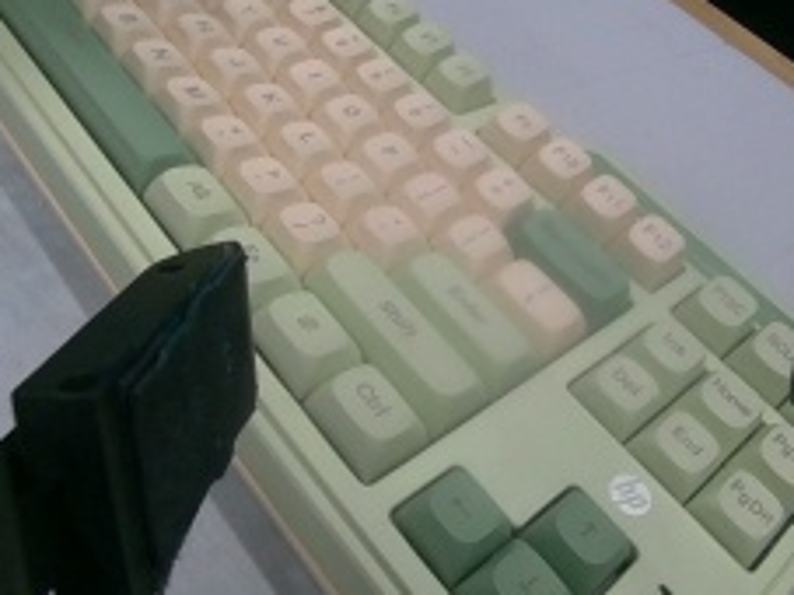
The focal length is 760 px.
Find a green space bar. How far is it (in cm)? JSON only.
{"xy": [138, 138], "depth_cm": 19.2}
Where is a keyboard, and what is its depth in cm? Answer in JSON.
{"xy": [554, 495], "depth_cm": 16.5}
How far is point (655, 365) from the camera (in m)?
0.190
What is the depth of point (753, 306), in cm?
20.8
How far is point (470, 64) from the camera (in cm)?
25.4
